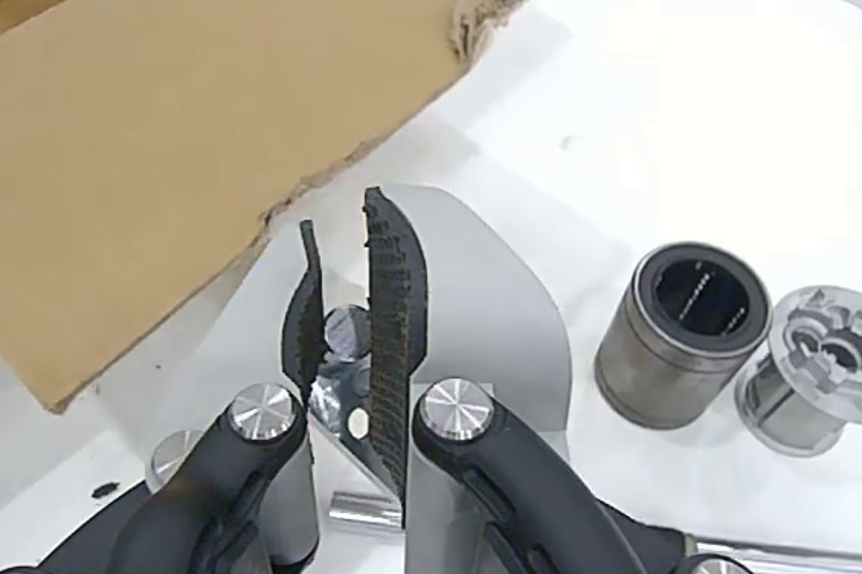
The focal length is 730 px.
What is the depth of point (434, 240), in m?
0.106
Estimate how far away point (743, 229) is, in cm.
37.0
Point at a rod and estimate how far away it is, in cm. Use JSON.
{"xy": [813, 570], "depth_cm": 26.3}
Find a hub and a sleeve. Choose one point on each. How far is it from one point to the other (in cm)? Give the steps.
Hub: at (827, 365), depth ≈ 26.0 cm
Sleeve: at (679, 333), depth ≈ 25.6 cm
Gap in the image plane ≈ 5.8 cm
Depth gap = 26.0 - 25.6 = 0.4 cm
Distance = √(gap in the image plane² + depth gap²) = √(5.8² + 0.4²) = 5.8 cm
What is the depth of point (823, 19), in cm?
46.8
